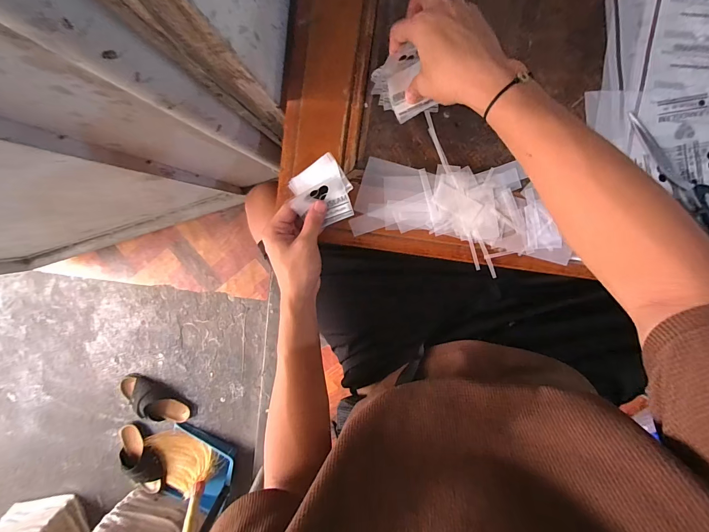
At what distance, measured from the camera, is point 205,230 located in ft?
3.481

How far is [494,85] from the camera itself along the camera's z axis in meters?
0.299

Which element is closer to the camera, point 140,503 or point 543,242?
point 543,242

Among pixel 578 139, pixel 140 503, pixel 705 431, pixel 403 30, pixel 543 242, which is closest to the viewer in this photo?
pixel 705 431

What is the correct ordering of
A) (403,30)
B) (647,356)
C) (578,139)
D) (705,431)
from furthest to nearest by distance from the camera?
1. (403,30)
2. (578,139)
3. (647,356)
4. (705,431)

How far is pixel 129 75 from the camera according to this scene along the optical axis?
10.43 inches

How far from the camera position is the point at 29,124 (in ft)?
1.100

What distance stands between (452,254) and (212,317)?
936mm

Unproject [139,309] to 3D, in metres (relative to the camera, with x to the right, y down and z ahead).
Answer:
(-0.738, 0.150, 1.133)

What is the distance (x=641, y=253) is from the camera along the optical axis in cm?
25.7

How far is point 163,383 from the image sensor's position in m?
1.142

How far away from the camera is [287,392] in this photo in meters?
0.407

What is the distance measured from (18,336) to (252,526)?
1396 mm

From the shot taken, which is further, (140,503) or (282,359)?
(140,503)

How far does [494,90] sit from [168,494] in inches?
58.80

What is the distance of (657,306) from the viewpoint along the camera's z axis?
261 mm

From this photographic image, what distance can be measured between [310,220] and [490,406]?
11.17 inches

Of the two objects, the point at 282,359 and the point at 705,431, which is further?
the point at 282,359

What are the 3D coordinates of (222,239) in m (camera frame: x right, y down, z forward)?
(-0.429, -0.085, 1.078)

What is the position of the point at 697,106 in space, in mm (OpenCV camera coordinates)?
(413, -192, 399)

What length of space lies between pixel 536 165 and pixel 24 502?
1.880 m

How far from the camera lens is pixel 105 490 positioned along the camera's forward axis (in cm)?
120.1

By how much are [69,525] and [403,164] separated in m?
1.644
